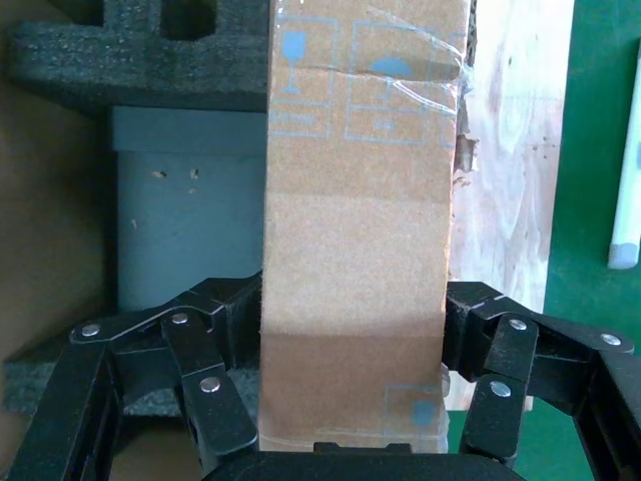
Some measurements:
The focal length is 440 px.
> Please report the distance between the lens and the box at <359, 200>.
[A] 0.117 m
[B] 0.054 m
[A]
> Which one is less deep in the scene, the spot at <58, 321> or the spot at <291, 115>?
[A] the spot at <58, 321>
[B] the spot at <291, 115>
[B]
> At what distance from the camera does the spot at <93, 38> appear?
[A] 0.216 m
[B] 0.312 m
[B]
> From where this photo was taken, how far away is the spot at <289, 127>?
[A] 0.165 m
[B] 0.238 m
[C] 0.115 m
[C]
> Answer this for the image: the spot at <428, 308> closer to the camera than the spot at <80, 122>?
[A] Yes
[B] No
[A]
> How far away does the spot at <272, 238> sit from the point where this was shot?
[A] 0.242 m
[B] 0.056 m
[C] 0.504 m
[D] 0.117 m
[D]
